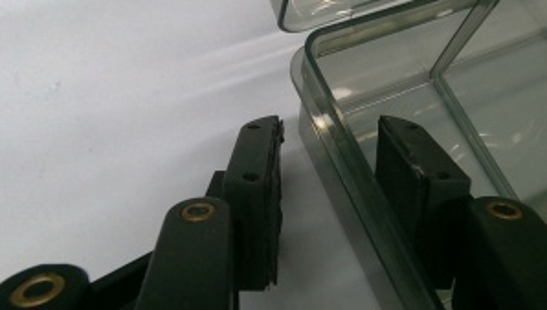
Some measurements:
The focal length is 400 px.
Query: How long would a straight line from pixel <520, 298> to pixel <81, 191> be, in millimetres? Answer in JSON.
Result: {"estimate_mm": 104}
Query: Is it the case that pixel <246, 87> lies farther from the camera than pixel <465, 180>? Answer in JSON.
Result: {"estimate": true}
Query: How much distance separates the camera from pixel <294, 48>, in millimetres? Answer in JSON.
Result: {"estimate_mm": 128}
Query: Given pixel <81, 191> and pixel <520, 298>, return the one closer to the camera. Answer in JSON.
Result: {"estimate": "pixel <520, 298>"}
